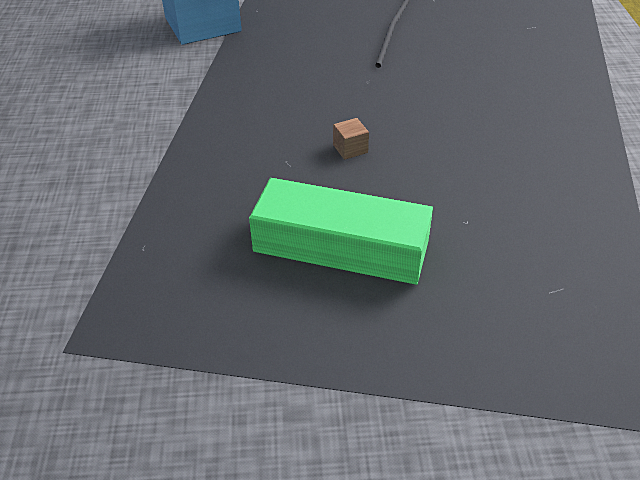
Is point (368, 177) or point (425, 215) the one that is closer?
point (425, 215)

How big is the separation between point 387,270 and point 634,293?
0.157m

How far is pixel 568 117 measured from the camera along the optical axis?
57.8cm

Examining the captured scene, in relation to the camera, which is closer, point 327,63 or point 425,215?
point 425,215

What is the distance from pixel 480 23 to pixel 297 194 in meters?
0.339

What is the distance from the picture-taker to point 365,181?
524 millimetres

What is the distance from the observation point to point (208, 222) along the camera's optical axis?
495 millimetres

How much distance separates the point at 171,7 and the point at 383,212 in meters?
0.338

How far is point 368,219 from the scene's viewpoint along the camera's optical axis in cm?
44.6

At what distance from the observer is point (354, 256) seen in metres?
0.447

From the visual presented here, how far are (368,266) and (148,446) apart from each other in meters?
0.172

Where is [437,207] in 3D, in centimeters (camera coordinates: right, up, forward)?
(8.4, 2.3, 50.3)

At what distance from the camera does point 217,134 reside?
568 mm

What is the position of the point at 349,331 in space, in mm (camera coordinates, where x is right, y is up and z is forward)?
(18, -56, 426)

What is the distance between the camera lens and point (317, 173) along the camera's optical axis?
0.531 metres

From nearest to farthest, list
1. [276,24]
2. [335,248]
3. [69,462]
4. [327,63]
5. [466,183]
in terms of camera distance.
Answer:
[69,462], [335,248], [466,183], [327,63], [276,24]

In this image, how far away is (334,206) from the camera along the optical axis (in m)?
0.455
